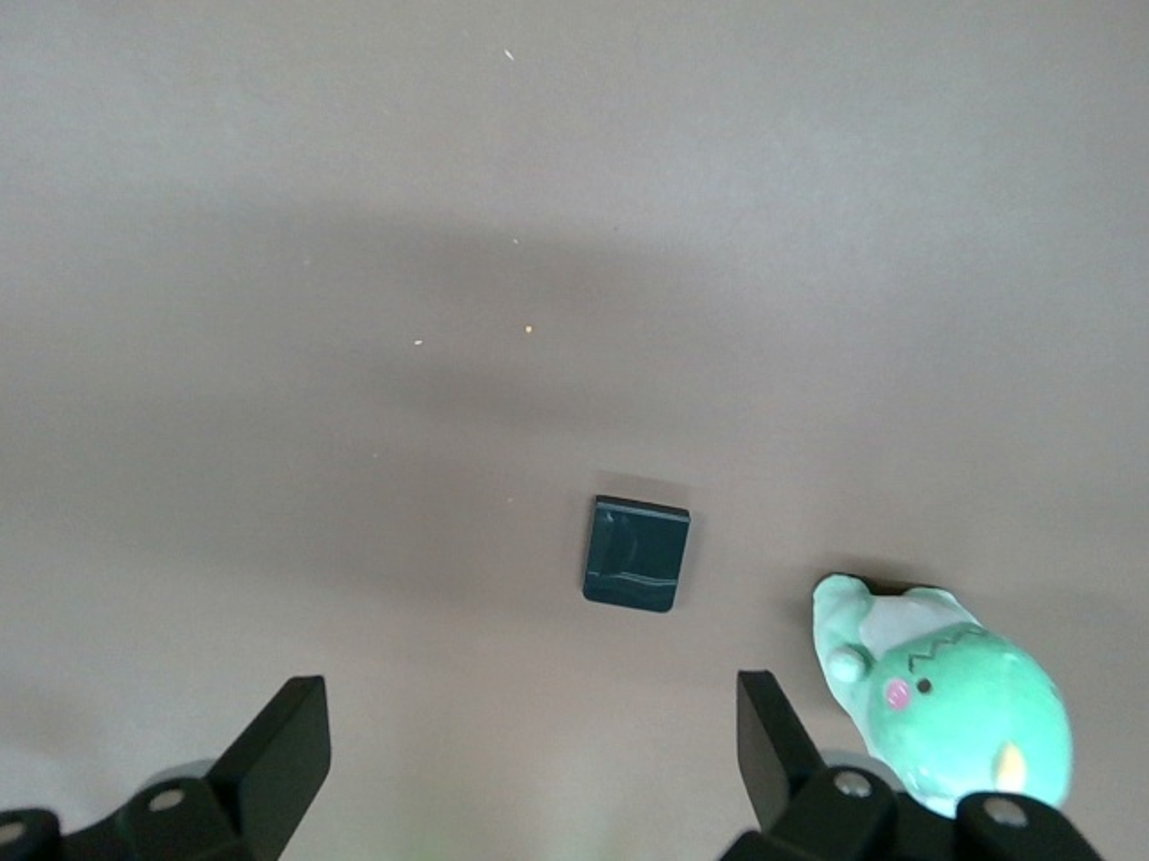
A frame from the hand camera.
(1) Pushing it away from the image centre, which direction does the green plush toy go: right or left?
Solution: Right.
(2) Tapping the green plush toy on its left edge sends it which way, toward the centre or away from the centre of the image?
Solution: Away from the centre.
